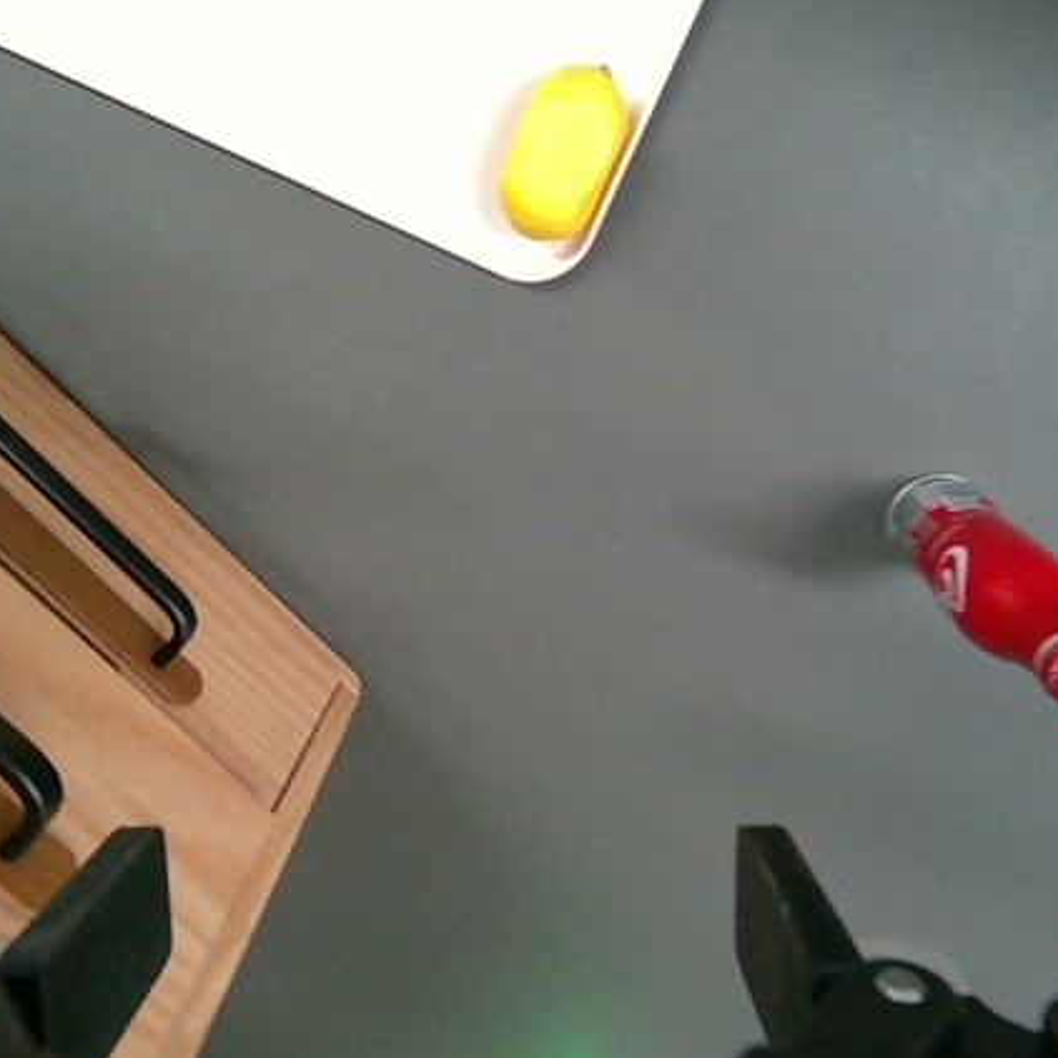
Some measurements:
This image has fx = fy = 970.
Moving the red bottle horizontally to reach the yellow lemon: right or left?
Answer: Left.
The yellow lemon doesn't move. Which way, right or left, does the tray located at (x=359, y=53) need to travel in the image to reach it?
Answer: Right.
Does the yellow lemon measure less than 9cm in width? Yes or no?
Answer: Yes.
